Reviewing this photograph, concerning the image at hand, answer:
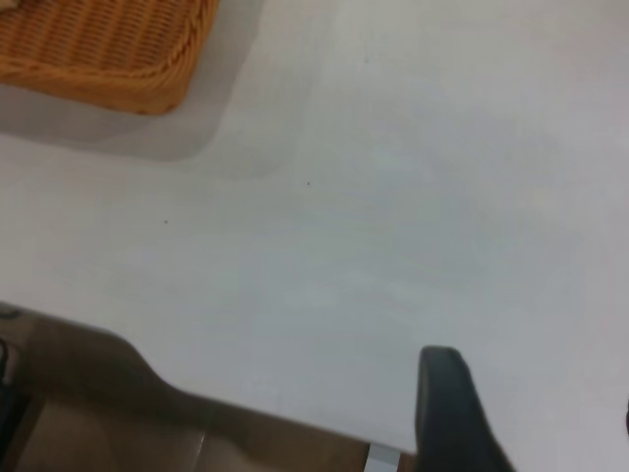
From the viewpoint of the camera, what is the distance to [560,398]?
405 millimetres

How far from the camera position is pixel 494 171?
46.5cm

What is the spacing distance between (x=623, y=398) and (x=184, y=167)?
1.149 feet

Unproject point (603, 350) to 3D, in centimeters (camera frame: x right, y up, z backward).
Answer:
(20.4, -7.6, -41.8)

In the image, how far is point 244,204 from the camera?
1.462ft

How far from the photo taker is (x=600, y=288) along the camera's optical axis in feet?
1.426

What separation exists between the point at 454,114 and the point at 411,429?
0.809 ft

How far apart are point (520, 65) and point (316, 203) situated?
0.213 m

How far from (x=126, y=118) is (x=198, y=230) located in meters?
0.111

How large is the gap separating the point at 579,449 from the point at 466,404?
348 mm

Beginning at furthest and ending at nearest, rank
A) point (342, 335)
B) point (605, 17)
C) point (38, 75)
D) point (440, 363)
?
1. point (605, 17)
2. point (342, 335)
3. point (38, 75)
4. point (440, 363)

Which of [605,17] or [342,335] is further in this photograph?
[605,17]

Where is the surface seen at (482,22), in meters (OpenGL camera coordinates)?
(0.148, 0.188, -0.516)

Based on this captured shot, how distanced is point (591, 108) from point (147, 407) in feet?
3.321

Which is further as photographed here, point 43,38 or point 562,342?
point 43,38

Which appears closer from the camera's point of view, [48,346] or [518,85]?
[518,85]

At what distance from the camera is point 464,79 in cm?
49.4

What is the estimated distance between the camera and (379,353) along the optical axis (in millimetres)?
410

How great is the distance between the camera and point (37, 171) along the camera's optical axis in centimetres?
44.8

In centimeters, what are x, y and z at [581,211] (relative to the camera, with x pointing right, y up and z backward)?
(20.6, 2.2, -45.6)

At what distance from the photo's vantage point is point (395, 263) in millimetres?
434

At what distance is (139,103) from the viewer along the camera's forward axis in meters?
0.411

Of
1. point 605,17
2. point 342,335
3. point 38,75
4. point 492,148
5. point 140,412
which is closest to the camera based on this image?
point 38,75
